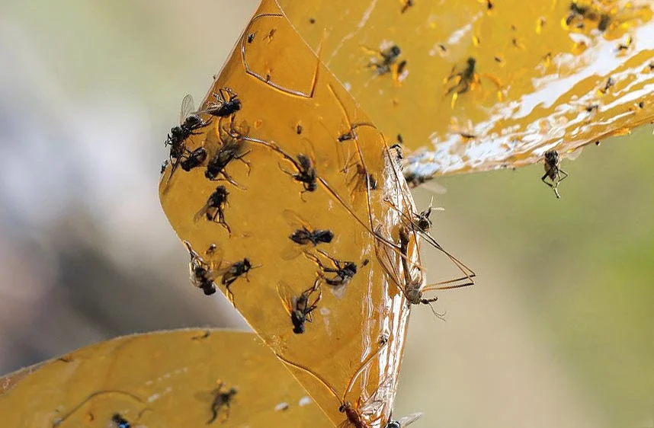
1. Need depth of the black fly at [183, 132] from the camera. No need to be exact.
17 cm.
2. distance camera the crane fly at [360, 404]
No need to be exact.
16 cm.
